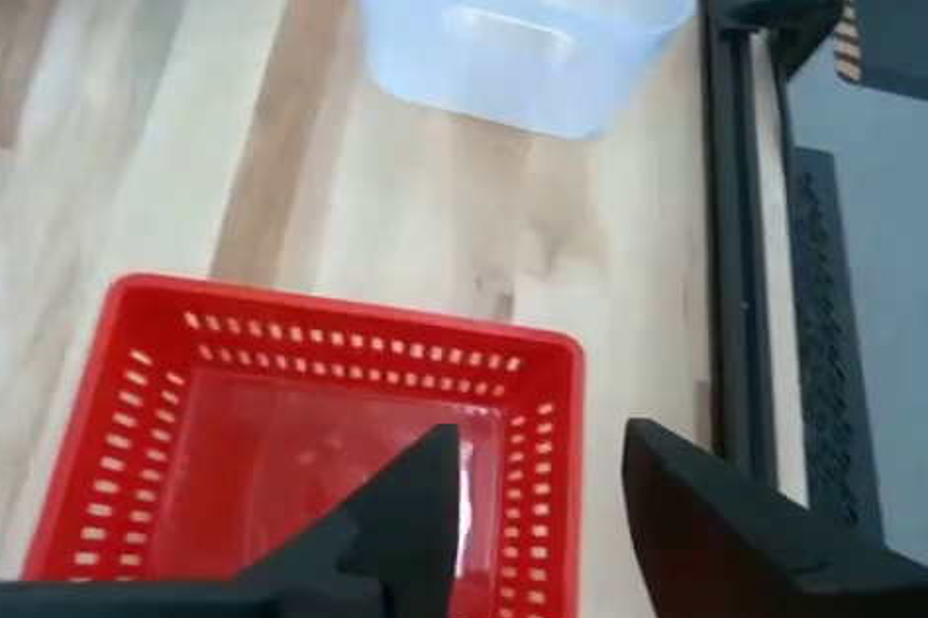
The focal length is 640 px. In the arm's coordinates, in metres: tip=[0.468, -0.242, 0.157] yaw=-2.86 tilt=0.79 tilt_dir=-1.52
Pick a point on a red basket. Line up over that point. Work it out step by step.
Red basket: pixel (316, 456)
Where the gripper would land: (420, 546)
Gap right in the image ≈ -0.042 m
Gap up in the image ≈ 0.033 m
Image right, in the arm's axes = (cos(yaw), sin(yaw)) = (cos(-2.86), sin(-2.86)) = (-0.961, -0.278)
Image up, in the arm's axes = (-sin(yaw), cos(yaw)) = (0.278, -0.961)
Move = gap right × image right + gap up × image up = -0.042 × (-0.961, -0.278) + 0.033 × (0.278, -0.961) = (0.050, -0.020) m
Goal = tip + move = (0.468, -0.242) + (0.050, -0.020) = (0.518, -0.262) m
Distance to move = √(0.050² + (-0.020)²) = 0.054 m
Already lined up (within 0.02 m)? 0.054 ≥ 0.02, so no
